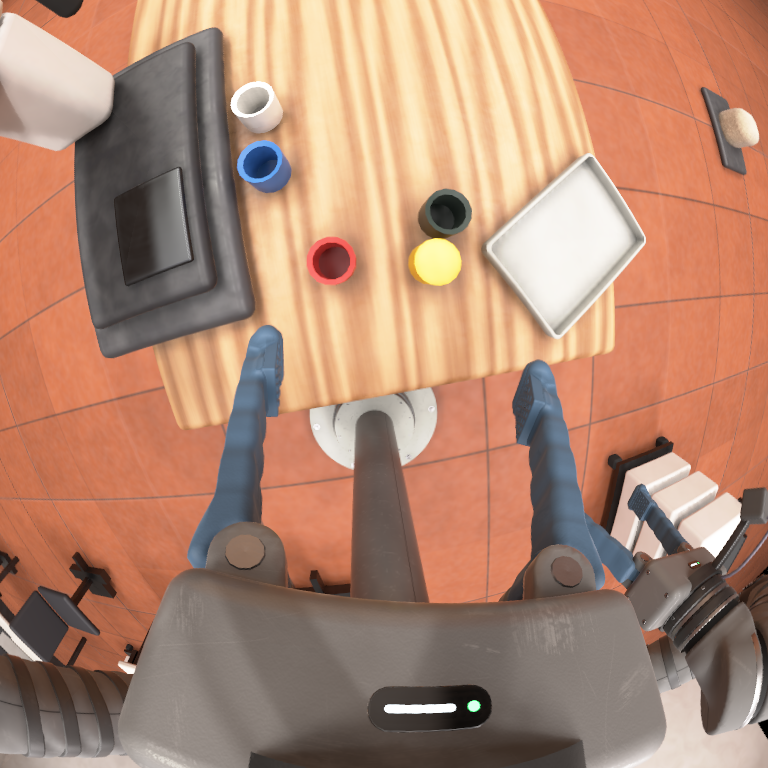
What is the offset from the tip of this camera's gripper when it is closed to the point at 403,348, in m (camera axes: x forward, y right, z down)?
(0.409, 0.023, -0.053)

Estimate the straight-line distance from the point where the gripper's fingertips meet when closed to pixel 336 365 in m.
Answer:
0.423

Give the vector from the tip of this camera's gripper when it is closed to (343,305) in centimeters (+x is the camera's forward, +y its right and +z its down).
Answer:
(38.1, -7.8, -12.3)

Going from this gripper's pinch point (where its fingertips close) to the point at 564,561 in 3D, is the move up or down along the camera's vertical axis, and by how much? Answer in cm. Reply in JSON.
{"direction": "down", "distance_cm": 5.3}

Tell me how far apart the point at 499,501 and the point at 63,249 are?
2.679 meters

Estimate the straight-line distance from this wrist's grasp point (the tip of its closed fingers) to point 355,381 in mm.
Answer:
427

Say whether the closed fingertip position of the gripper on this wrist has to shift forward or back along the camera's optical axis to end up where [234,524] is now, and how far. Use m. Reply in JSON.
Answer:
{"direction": "back", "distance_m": 0.106}

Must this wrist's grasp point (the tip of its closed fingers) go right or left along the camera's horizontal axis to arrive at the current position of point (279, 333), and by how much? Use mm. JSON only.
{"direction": "left", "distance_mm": 62}

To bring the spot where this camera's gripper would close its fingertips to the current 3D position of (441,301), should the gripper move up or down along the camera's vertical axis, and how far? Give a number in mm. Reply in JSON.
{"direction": "up", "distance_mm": 132}

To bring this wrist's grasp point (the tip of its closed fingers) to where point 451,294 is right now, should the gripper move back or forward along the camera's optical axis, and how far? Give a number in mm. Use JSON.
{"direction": "forward", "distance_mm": 385}

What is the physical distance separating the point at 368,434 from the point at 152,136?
3.280 feet

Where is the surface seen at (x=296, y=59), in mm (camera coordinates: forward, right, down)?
(405, -159, -591)

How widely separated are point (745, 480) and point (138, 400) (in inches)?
199.38

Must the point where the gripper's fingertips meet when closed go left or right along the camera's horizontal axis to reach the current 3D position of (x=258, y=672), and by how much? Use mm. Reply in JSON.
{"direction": "left", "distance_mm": 29}

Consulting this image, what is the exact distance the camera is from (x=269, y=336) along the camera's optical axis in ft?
0.509

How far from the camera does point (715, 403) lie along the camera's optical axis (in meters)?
1.616

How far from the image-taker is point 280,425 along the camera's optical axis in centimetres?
145.4

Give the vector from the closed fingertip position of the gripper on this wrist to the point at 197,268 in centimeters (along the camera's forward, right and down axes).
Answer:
(26.0, -28.9, -16.4)

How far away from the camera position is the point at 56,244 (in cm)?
108.3

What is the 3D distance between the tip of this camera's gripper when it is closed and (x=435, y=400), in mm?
1254
